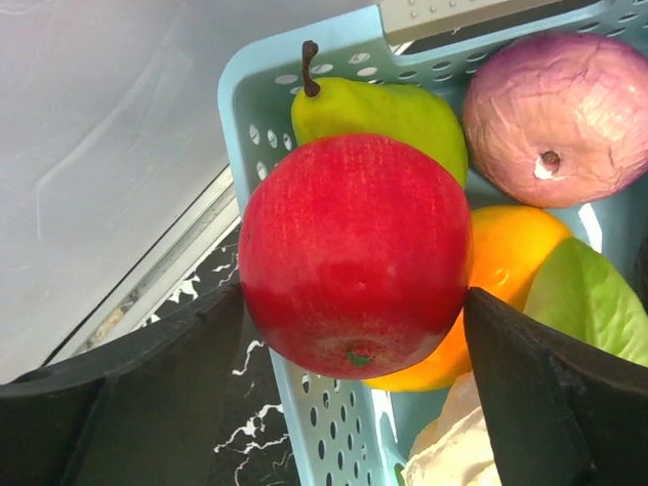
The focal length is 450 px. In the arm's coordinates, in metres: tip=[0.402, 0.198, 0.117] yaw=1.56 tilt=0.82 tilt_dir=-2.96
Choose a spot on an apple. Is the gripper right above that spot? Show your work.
Apple: pixel (355, 235)
Going straight down, the gripper lands at: (351, 296)
Offset right in the image ≈ 0.009 m
Offset up in the image ≈ 0.023 m
Image right, in the arm's axes = (cos(yaw), sin(yaw)) = (cos(1.56), sin(1.56)) = (0.011, 1.000)
Image up, in the arm's axes = (-sin(yaw), cos(yaw)) = (-1.000, 0.011)
Move = offset right × image right + offset up × image up = 0.009 × (0.011, 1.000) + 0.023 × (-1.000, 0.011) = (-0.023, 0.009) m
Goal = tip + move = (0.402, 0.198) + (-0.023, 0.009) = (0.379, 0.207) m
Distance to move = √((-0.023)² + 0.009²) = 0.025 m
Lined up (within 0.02 m)? 0.025 ≥ 0.02, so no
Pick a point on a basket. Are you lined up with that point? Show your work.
Basket: pixel (355, 424)
Going straight down, the gripper lands at: (351, 296)
Offset right in the image ≈ -0.014 m
Offset up in the image ≈ -0.082 m
Image right, in the arm's axes = (cos(yaw), sin(yaw)) = (cos(1.56), sin(1.56)) = (0.011, 1.000)
Image up, in the arm's axes = (-sin(yaw), cos(yaw)) = (-1.000, 0.011)
Move = offset right × image right + offset up × image up = -0.014 × (0.011, 1.000) + (-0.082) × (-1.000, 0.011) = (0.082, -0.015) m
Goal = tip + move = (0.402, 0.198) + (0.082, -0.015) = (0.484, 0.183) m
Distance to move = √(0.082² + (-0.015)²) = 0.083 m
Lined up (within 0.02 m)? 0.083 ≥ 0.02, so no
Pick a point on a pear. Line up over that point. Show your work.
Pear: pixel (339, 106)
Going straight down, the gripper lands at: (351, 296)
Offset right in the image ≈ -0.006 m
Offset up in the image ≈ 0.065 m
Image right, in the arm's axes = (cos(yaw), sin(yaw)) = (cos(1.56), sin(1.56)) = (0.011, 1.000)
Image up, in the arm's axes = (-sin(yaw), cos(yaw)) = (-1.000, 0.011)
Move = offset right × image right + offset up × image up = -0.006 × (0.011, 1.000) + 0.065 × (-1.000, 0.011) = (-0.065, -0.005) m
Goal = tip + move = (0.402, 0.198) + (-0.065, -0.005) = (0.337, 0.193) m
Distance to move = √((-0.065)² + (-0.005)²) = 0.065 m
Lined up already (within 0.02 m)? 0.065 ≥ 0.02, so no
